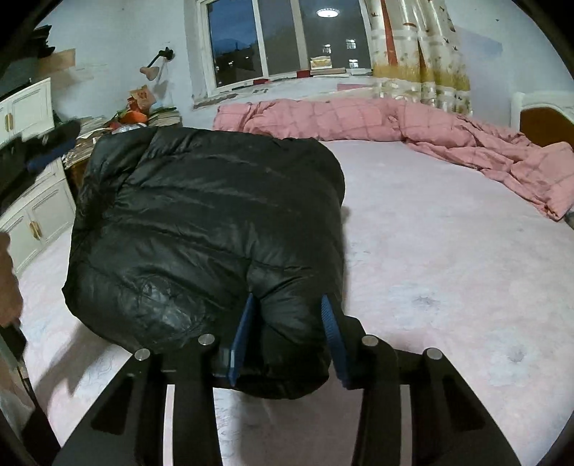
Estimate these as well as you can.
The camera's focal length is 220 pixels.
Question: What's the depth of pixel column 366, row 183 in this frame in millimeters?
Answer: ~458 millimetres

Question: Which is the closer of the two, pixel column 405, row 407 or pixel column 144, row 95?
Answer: pixel column 405, row 407

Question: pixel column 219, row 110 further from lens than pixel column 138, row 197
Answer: yes

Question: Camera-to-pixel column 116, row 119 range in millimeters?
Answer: ~1015 millimetres

